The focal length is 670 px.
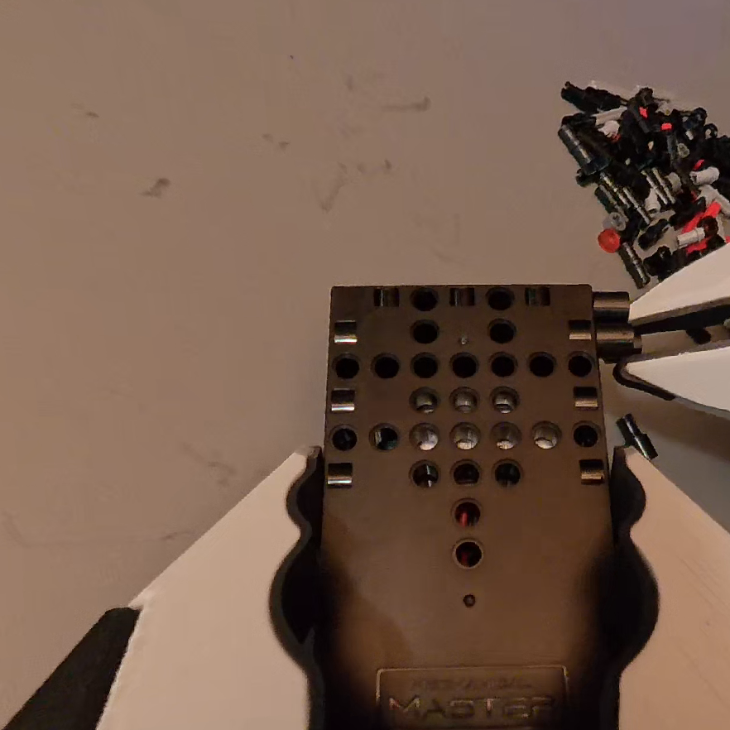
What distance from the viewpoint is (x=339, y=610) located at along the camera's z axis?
0.381 ft

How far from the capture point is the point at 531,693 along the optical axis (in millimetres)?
104

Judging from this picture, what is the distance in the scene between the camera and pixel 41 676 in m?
0.117

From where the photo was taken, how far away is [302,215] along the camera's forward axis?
0.191 metres

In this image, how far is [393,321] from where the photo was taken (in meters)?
0.148

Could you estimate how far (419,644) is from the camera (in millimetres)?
111

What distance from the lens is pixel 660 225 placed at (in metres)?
0.250

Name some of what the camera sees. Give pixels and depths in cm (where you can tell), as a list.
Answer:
- small black pin [616, 324]: 15.6 cm
- loose pin [637, 438]
- desk [104, 242]: 16.5 cm
- black perforated block [461, 500]: 12.6 cm

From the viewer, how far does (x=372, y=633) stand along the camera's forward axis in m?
0.113
